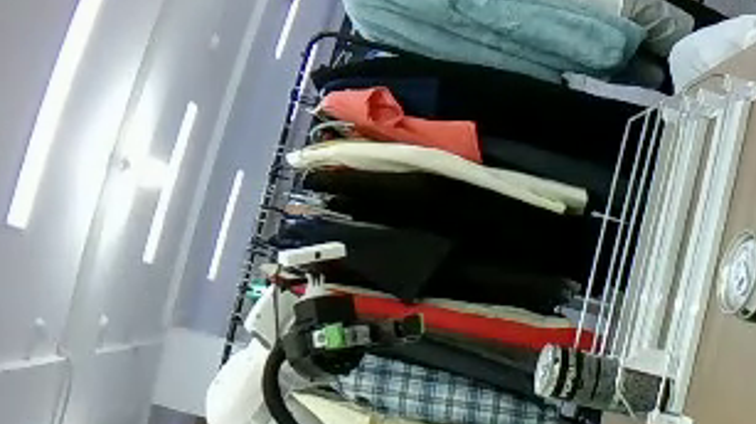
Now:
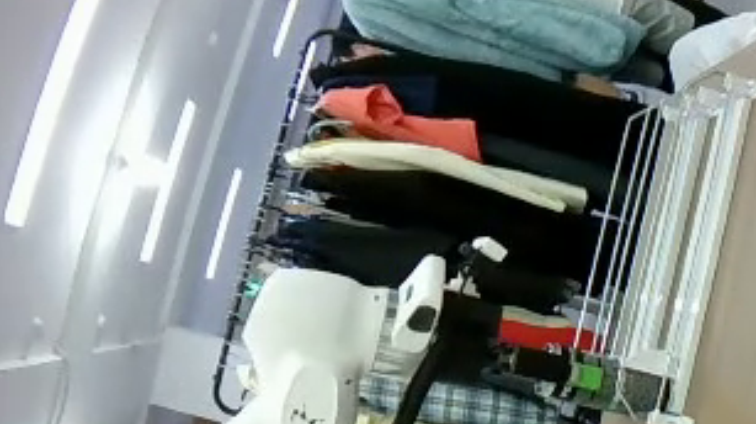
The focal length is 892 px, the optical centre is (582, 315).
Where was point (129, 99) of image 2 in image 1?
[131, 101]
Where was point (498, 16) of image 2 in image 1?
[499, 18]
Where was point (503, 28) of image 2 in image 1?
[504, 30]
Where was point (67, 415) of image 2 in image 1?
[70, 415]
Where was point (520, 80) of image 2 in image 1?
[521, 82]
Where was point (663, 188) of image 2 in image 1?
[663, 188]
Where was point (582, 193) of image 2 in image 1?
[582, 194]
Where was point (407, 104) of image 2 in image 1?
[408, 106]
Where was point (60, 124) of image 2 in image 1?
[62, 126]
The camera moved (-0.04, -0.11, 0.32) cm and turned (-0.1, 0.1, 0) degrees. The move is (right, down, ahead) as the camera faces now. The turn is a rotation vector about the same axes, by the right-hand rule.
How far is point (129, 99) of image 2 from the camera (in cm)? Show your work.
In image 1: (131, 101)
Lens distortion: too large to triangulate
Estimated depth ≈ 372.4 cm
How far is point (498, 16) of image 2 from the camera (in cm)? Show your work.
In image 1: (499, 18)
Lens distortion: too large to triangulate
Estimated depth ≈ 160.5 cm
